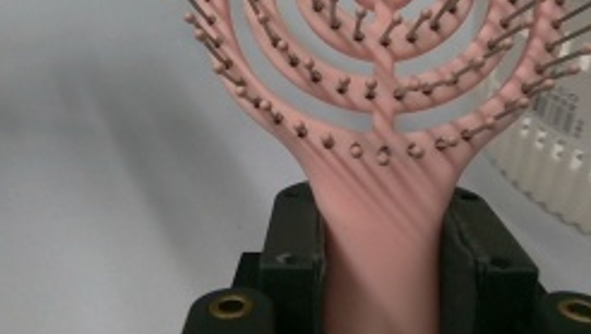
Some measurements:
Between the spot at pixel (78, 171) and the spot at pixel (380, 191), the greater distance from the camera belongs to the spot at pixel (78, 171).
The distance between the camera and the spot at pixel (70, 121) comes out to 30.3 centimetres.
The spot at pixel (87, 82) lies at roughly 32.9 centimetres from the camera.
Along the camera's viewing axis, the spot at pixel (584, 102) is 16.5 centimetres out.
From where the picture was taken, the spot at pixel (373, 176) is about 7.5 centimetres away.
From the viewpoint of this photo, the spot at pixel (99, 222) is 24.6 centimetres away.
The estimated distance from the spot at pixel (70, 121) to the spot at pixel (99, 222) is 8.5 centimetres.
